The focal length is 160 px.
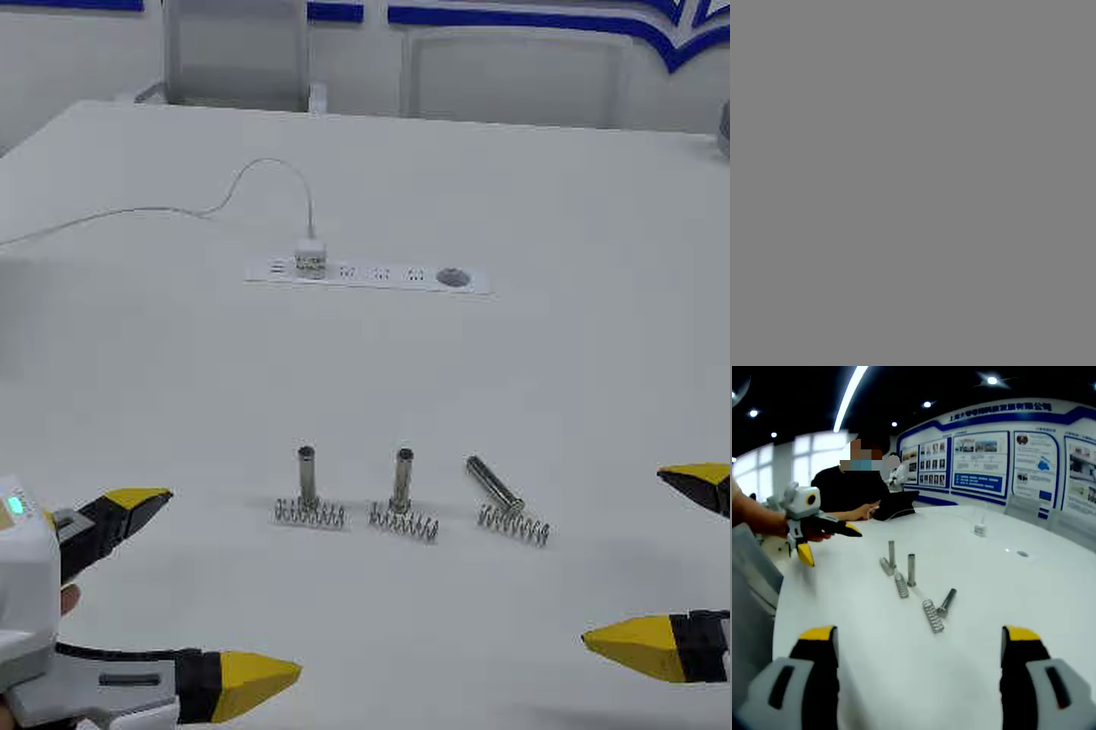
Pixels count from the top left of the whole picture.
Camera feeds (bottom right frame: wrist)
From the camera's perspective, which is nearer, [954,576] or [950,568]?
[954,576]

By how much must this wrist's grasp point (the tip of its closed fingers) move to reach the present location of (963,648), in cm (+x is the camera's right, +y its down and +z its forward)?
(4.9, 5.2, 3.2)

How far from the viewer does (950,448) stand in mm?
2578

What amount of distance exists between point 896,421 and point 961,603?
4.80 m

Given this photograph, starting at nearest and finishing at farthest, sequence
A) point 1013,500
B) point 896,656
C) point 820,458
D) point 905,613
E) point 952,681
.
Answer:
point 952,681 < point 896,656 < point 905,613 < point 1013,500 < point 820,458

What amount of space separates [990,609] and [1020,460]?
2272 mm

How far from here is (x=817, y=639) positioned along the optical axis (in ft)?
0.26

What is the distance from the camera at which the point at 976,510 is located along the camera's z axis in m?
1.00

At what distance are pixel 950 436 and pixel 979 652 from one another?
10.934 feet

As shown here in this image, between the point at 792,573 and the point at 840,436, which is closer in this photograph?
the point at 792,573

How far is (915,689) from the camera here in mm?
110

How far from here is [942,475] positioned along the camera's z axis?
117.51 inches

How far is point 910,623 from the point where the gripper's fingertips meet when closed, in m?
0.08

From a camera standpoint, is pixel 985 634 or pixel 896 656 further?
pixel 985 634

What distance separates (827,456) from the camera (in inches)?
136.04

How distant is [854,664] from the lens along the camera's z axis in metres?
0.13

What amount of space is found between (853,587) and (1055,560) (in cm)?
57.0

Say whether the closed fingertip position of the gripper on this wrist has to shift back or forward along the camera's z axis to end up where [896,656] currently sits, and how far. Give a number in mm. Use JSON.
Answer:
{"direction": "forward", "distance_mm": 24}

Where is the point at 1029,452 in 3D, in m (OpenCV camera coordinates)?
(1.480, -1.275, 1.399)

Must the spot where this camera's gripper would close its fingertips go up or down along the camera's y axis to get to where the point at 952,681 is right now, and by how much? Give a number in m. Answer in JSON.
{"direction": "down", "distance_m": 0.069}

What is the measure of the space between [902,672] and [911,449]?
4502 millimetres

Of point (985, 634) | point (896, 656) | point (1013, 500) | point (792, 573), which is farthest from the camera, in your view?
point (1013, 500)

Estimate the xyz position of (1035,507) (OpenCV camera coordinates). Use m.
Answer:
(1.402, -0.492, 1.425)

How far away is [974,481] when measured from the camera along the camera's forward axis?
235.9 cm

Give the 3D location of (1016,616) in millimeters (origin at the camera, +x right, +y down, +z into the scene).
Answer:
(156, 104, 190)

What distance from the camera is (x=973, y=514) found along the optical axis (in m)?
0.86

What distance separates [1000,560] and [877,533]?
387 mm
